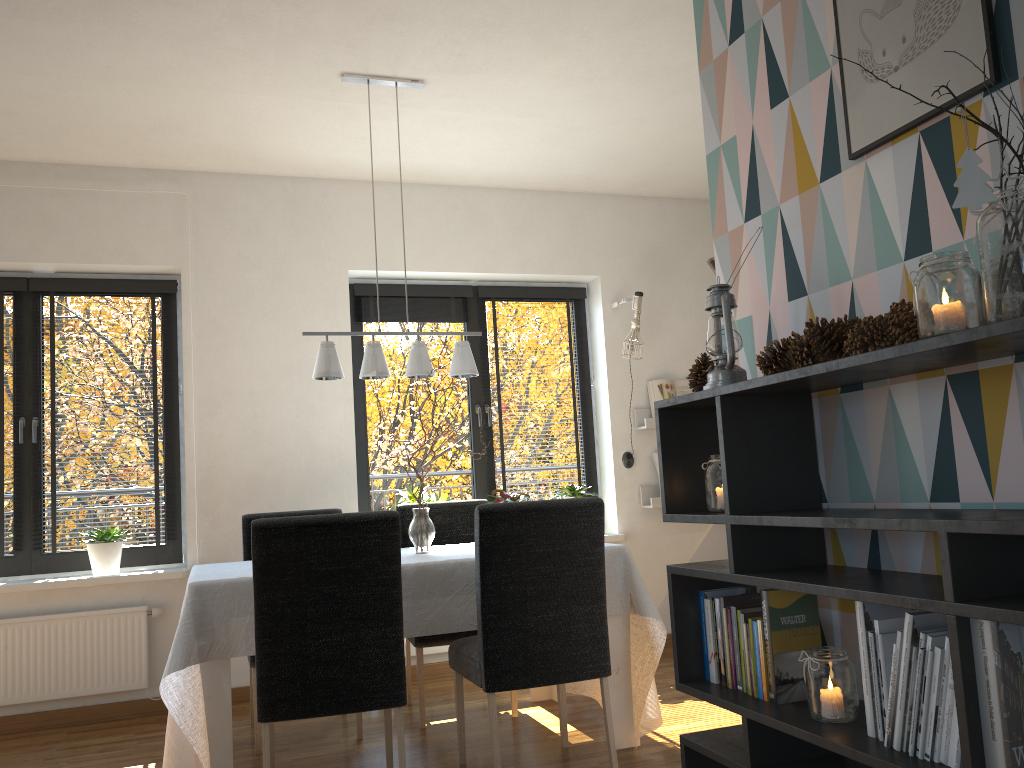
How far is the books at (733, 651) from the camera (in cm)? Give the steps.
Edges: (746, 592), (726, 685)
True size ~ 22.3 cm
Apparent size = sqrt((746 - 726)**2 + (685 - 592)**2) = 95 px
Focal length ~ 890 px
Depth = focal length * true size / apparent size = 890 * 22.3 / 95 = 208.9 cm
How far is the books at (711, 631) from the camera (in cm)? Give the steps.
Edges: (733, 587), (712, 683)
True size ~ 23.8 cm
Apparent size = sqrt((733 - 712)**2 + (683 - 587)**2) = 98 px
Depth = focal length * true size / apparent size = 890 * 23.8 / 98 = 216.1 cm
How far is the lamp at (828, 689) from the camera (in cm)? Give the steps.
Edges: (823, 646), (839, 723)
True size ~ 15.4 cm
Apparent size = sqrt((839 - 823)**2 + (723 - 646)**2) = 79 px
Depth = focal length * true size / apparent size = 890 * 15.4 / 79 = 173.5 cm
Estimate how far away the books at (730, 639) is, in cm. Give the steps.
Edges: (749, 594), (754, 696)
True size ~ 24.4 cm
Apparent size = sqrt((754 - 749)**2 + (696 - 594)**2) = 102 px
Depth = focal length * true size / apparent size = 890 * 24.4 / 102 = 212.9 cm
